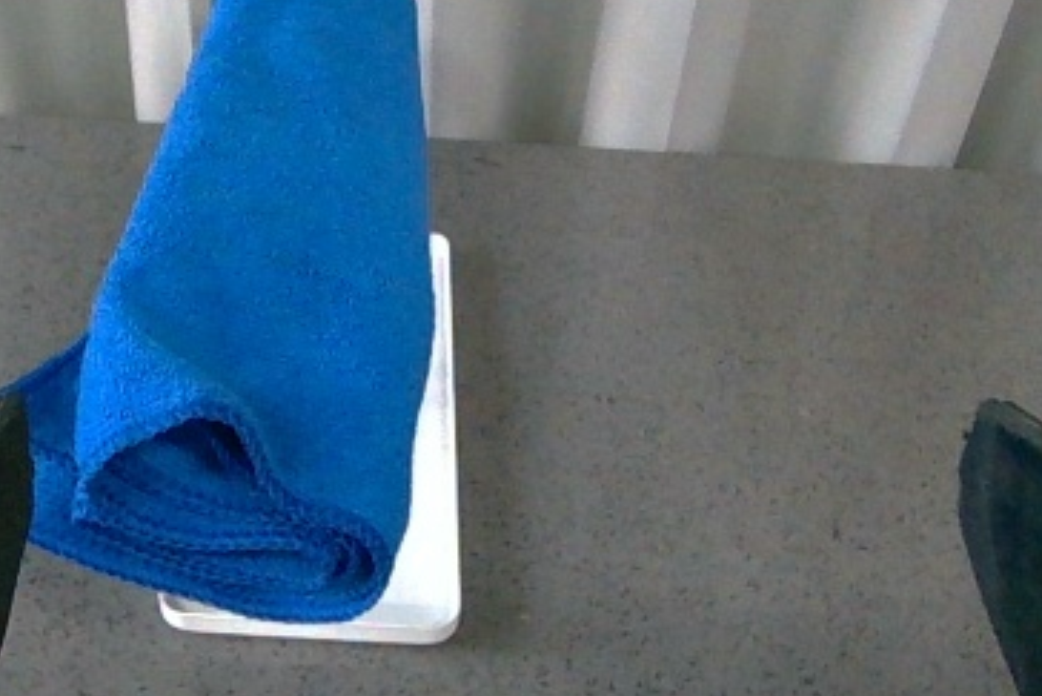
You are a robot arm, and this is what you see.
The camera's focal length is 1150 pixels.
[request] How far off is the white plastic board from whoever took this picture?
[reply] 16.2 inches
